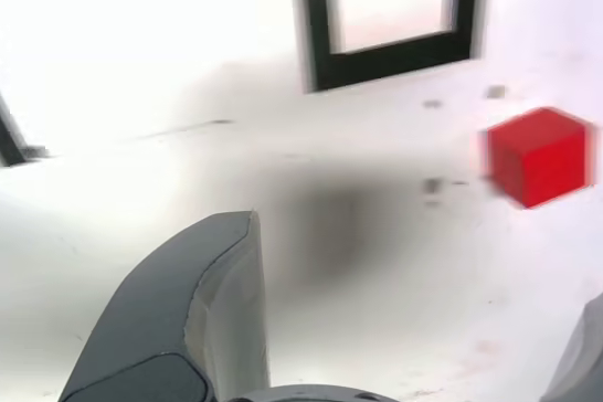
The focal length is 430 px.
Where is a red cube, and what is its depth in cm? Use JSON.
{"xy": [540, 150], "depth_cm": 23.7}
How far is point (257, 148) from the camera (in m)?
0.264
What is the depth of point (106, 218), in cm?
28.1
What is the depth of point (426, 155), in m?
0.276
